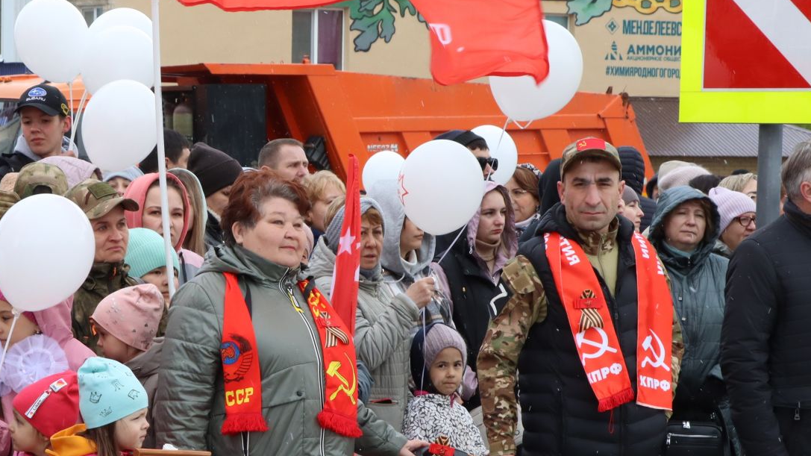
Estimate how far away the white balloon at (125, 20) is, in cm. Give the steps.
Edge pixels: (91, 22), (152, 27)
Actual size ≈ 36.3 cm
Apparent size = √((152 − 91)² + (27 − 22)²) = 61 px
Focal length ≈ 1770 px
Depth = focal length × actual size / apparent size = 1770 × 36.3 / 61 = 1053.3 cm
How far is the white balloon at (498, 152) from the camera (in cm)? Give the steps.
Edge pixels: (481, 125), (505, 184)
Actual size ≈ 39.3 cm
Apparent size = √((505 − 481)² + (184 − 125)²) = 64 px
Depth = focal length × actual size / apparent size = 1770 × 39.3 / 64 = 1086.9 cm
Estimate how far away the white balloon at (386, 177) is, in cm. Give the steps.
Edge pixels: (380, 151), (380, 197)
Actual size ≈ 23.7 cm
Apparent size = 197 − 151 = 46 px
Depth = focal length × actual size / apparent size = 1770 × 23.7 / 46 = 911.9 cm
